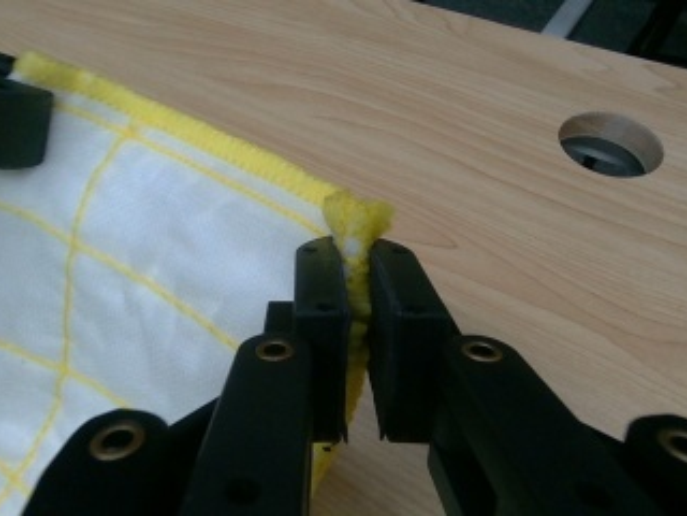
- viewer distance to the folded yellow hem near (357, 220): 10 cm
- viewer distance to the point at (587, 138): 28 cm
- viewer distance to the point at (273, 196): 10 cm
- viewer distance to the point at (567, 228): 22 cm
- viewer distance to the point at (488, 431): 6 cm
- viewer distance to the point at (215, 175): 11 cm
